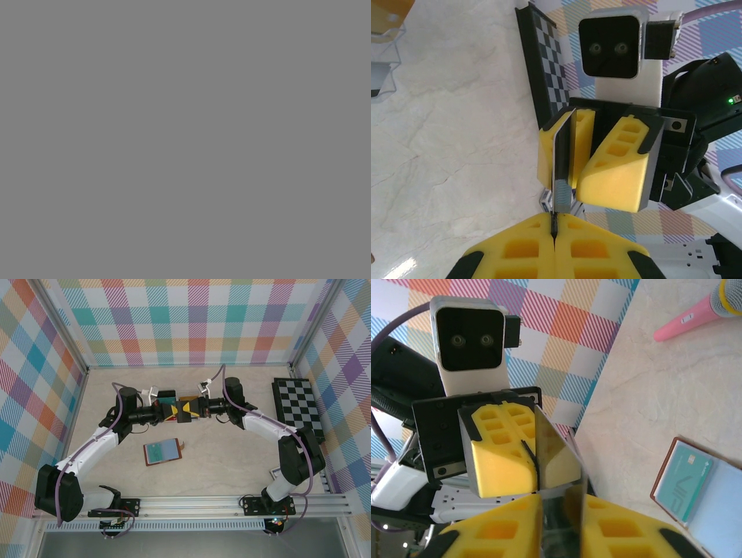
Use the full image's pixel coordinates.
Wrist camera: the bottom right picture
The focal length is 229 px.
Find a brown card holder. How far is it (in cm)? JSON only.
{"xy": [664, 473], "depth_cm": 33.4}
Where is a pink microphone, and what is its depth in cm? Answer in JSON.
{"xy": [696, 311], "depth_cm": 31.0}
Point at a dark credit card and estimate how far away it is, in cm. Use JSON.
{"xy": [556, 448], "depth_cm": 7.7}
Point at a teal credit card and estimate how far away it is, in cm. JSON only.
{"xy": [684, 479], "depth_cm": 29.8}
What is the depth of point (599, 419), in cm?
58.7
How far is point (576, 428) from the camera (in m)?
0.771
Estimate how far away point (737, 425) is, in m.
0.260
